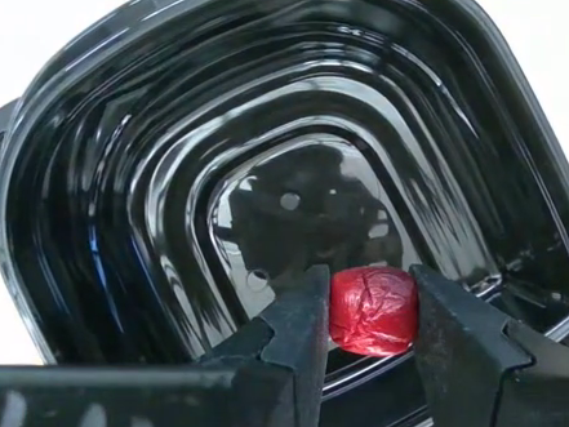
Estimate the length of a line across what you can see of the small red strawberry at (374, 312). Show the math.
Physical size ≈ 2.0 cm
Opposite edges: (374, 266), (374, 356)
Apparent size = 356 - 266 = 90 px
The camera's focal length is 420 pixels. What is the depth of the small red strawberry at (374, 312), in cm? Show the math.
Depth = focal length * physical size / apparent size = 420 * 2.0 / 90 = 9.3 cm
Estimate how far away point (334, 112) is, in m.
0.153
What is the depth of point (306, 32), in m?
0.130
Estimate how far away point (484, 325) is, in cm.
7.0
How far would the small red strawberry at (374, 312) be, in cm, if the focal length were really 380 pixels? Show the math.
Depth = focal length * physical size / apparent size = 380 * 2.0 / 90 = 8.4 cm
